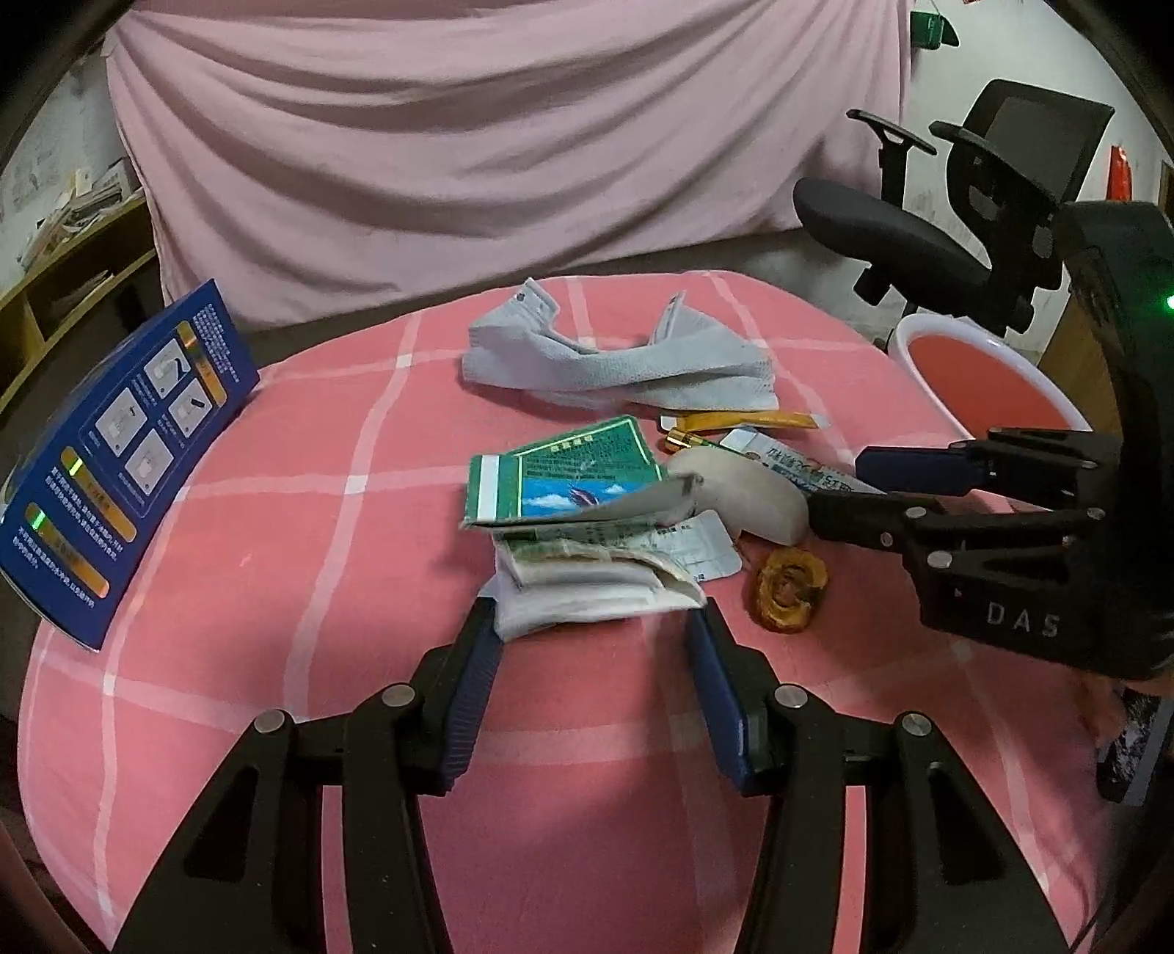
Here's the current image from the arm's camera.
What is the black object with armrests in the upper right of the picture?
It is an office chair.
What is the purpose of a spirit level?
A spirit level is used to check whether a surface is perfectly horizontal or vertical.
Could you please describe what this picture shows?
A black gripper reaches across a table with a pink checked cloth toward folded paper, a green packet and other small items, while a second gripper marked "DAS" enters from the right and a pink sheet hangs behind.
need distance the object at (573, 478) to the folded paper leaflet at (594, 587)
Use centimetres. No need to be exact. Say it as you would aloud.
Four centimetres
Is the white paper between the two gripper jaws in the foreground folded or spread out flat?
Folded.
